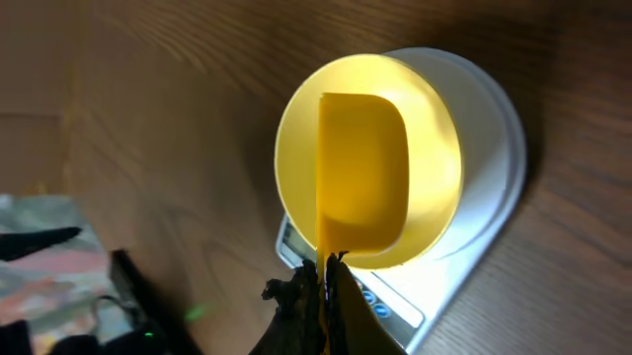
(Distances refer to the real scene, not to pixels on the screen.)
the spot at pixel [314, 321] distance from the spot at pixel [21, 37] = 0.873 m
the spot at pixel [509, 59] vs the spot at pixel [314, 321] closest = the spot at pixel [314, 321]
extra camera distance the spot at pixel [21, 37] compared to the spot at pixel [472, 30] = 0.427 m
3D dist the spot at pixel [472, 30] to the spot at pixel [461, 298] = 0.185 m
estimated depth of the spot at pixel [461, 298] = 0.228 m
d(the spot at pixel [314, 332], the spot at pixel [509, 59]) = 0.210 m
